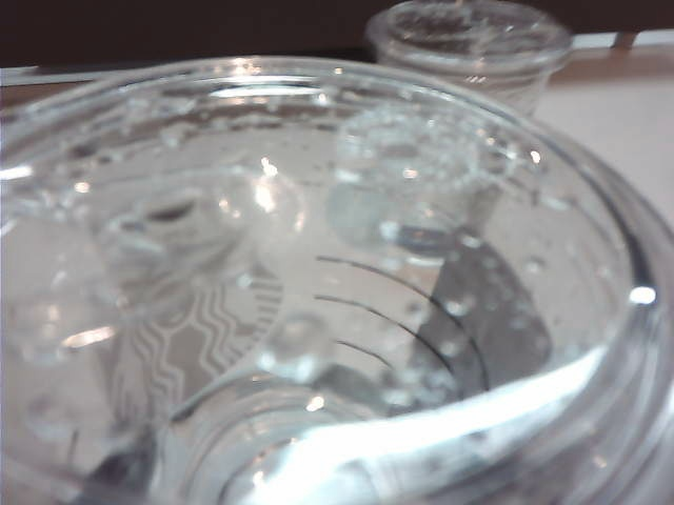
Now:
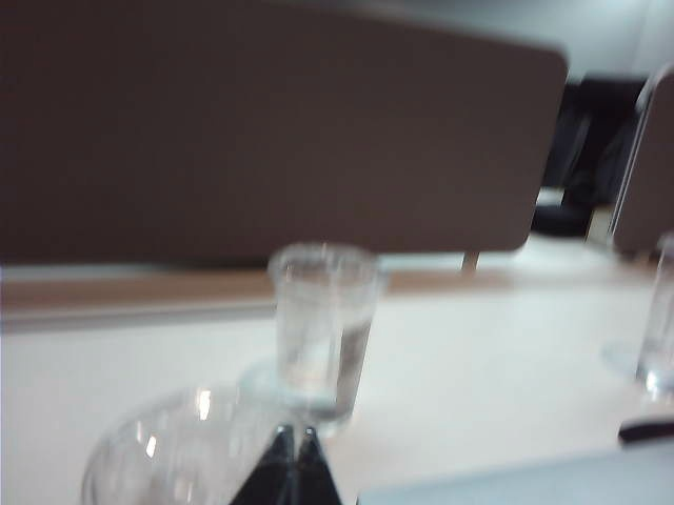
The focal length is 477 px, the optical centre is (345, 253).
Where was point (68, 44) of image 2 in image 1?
out of view
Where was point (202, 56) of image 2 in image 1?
out of view
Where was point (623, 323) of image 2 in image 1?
out of view
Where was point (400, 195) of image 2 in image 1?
out of view
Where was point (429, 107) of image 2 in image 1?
out of view
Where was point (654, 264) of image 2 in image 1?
out of view
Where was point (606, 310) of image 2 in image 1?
out of view
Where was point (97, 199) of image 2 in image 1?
out of view
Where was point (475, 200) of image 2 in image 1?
out of view
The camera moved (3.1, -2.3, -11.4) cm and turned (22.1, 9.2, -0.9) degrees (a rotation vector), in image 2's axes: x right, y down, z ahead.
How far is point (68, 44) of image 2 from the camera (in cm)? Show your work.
In image 1: out of view, so can't triangulate
Estimated depth ≈ 49.5 cm
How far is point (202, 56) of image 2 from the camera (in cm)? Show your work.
In image 1: out of view, so can't triangulate
Estimated depth ≈ 53.8 cm
